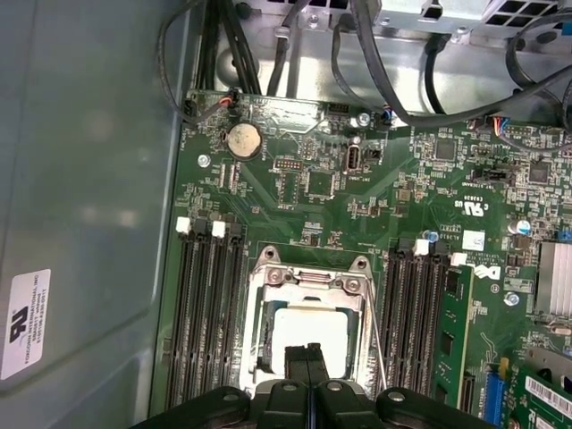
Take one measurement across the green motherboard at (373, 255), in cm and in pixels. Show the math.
Real span ≈ 22.6 cm
Edges: (166, 254), (539, 257)
Span in the image = √((539 - 166)² + (257 - 254)²) = 373 px
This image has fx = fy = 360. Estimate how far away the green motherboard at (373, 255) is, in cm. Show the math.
Depth = focal length × real span / span in the image = 360 × 22.6 / 373 = 21.8 cm
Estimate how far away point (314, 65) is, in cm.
23.2
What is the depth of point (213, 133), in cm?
21.8
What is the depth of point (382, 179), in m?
0.216
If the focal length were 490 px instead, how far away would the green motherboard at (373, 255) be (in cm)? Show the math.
Depth = focal length × real span / span in the image = 490 × 22.6 / 373 = 29.7 cm
